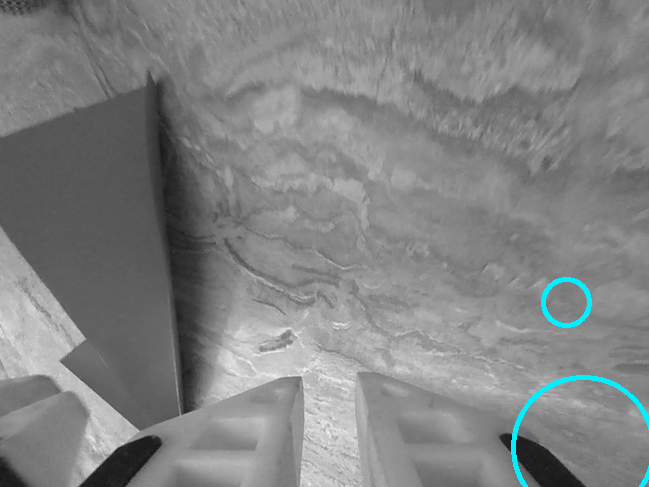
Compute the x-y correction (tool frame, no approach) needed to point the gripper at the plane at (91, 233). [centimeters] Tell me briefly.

Roughly 10.5 cm left and 0.2 cm up.

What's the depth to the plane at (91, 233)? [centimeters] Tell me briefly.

I'd say 17.4 cm.

